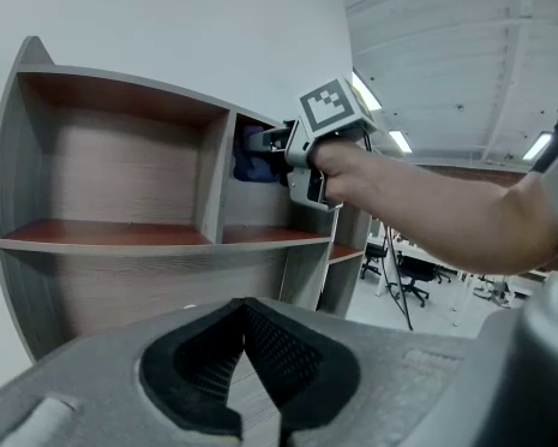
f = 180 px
Point [239, 272] — depth? 0.470 m.
Which is farther out, point [153, 314] or point [298, 280]? Point [298, 280].
what is distance of point [207, 196] to the camera 0.284 m.
Which has the lower depth value, point [289, 142] or point [195, 150]? Point [289, 142].
